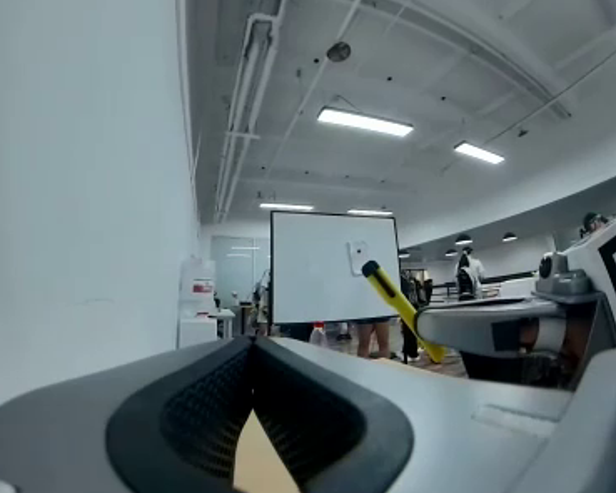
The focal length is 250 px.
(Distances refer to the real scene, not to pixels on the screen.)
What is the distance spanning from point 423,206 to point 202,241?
516.4 cm

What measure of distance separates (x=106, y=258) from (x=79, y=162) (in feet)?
0.726

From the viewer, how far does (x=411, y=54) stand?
96.04 inches

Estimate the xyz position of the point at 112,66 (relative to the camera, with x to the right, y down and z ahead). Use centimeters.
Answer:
(-34.9, -34.0, 30.5)

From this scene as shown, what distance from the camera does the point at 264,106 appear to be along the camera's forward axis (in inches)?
120.88

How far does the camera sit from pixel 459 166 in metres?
5.395

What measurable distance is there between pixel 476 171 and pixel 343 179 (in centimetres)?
310.0

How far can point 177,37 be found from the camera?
0.751 m

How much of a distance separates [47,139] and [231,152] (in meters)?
2.756

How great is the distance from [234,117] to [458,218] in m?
5.509

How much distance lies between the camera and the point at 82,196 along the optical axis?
292 millimetres

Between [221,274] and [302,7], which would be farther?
[221,274]

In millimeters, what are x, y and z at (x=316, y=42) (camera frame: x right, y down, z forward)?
(193, -2106, 2188)

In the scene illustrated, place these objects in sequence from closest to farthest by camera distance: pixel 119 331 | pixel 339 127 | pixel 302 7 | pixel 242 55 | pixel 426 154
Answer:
pixel 119 331
pixel 242 55
pixel 302 7
pixel 339 127
pixel 426 154

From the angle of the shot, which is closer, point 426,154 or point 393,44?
point 393,44

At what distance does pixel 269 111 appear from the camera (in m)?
3.201

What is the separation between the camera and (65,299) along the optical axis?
0.260m

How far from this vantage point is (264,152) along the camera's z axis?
168.49 inches

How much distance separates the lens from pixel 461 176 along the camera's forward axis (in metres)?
5.571

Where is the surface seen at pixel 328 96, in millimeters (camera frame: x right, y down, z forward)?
(340, -1971, 3050)

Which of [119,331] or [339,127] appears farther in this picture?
[339,127]

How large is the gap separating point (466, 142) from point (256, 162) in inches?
136.70

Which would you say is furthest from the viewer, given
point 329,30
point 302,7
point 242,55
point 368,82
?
point 368,82
